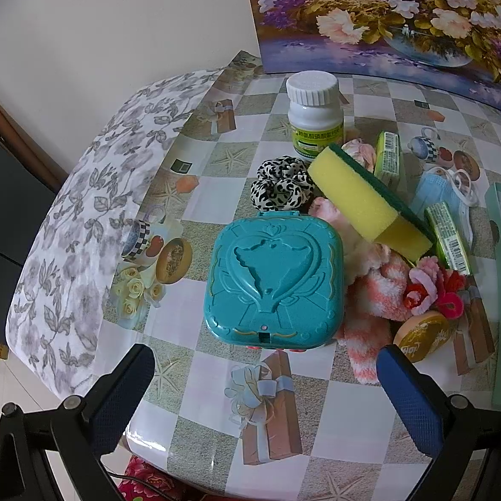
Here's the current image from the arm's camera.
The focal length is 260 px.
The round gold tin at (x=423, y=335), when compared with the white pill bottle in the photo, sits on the right.
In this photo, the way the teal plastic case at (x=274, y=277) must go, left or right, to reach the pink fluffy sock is right.
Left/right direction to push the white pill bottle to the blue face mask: right.
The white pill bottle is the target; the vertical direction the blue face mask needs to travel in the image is up.
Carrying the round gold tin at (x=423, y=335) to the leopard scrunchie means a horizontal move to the left in the frame.
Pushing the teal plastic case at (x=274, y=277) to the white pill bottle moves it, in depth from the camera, farther
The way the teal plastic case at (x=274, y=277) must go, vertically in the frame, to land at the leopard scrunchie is up.
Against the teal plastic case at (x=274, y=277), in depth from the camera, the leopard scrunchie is farther.
